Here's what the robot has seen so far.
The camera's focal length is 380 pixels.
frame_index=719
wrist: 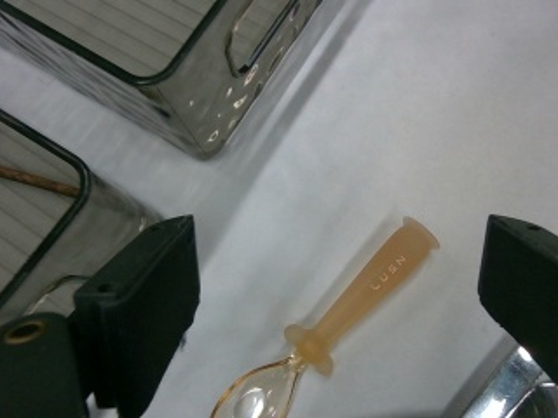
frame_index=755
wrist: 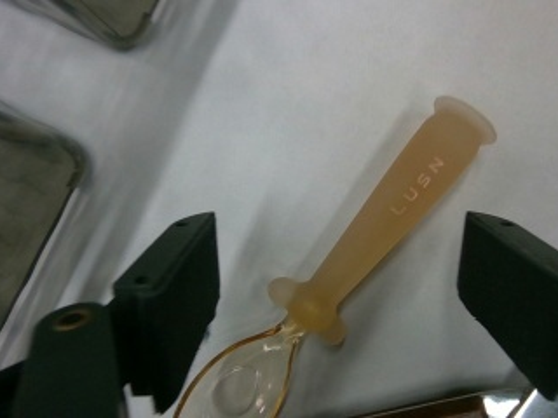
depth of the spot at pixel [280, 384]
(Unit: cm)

12.1

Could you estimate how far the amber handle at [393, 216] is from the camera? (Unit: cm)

11.3

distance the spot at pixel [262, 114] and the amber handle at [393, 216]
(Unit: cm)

5.4

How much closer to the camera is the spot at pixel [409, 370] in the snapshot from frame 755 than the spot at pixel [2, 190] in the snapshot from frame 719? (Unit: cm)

8.2

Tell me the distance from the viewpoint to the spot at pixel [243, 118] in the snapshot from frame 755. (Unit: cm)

12.6

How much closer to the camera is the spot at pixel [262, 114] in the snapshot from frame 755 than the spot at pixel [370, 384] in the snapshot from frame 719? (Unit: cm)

4.2

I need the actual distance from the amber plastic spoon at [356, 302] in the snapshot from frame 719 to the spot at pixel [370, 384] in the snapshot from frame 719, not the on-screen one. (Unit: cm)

3.7

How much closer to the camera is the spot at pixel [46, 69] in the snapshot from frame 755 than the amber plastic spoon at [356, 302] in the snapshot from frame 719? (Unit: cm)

3.6

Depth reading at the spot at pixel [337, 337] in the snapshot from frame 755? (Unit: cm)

11.6

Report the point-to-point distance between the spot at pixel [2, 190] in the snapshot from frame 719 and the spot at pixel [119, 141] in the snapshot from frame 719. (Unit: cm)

6.0

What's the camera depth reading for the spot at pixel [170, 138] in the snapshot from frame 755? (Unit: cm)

12.9

